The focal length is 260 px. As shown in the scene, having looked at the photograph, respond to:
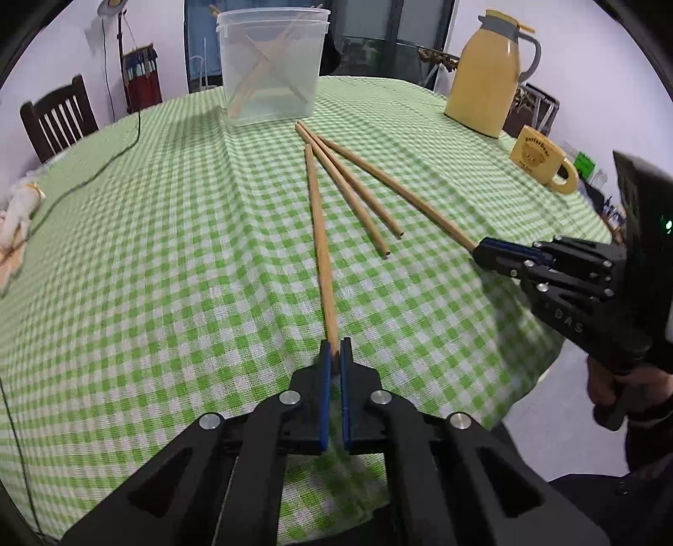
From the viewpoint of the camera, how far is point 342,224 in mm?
189

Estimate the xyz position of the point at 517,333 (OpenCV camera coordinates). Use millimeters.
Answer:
(130, 36, 147)

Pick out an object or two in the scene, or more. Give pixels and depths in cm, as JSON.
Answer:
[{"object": "tub", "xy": [269, 67], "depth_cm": 24.3}]

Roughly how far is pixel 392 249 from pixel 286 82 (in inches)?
11.35

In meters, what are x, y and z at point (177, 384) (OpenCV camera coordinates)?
(-0.081, 0.053, 0.110)

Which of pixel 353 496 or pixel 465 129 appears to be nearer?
pixel 353 496

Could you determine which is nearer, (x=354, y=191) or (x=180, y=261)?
(x=180, y=261)

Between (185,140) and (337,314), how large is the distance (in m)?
0.321

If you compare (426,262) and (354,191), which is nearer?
(426,262)

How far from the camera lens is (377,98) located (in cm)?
44.9

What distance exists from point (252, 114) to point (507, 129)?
2308 mm

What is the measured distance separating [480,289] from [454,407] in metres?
0.091

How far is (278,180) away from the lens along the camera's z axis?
0.217m

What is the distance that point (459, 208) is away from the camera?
0.731ft

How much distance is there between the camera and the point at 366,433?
6.5cm

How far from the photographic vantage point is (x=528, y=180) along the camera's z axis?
0.312 meters

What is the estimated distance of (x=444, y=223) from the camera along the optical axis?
0.659 feet

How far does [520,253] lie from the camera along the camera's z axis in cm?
14.7
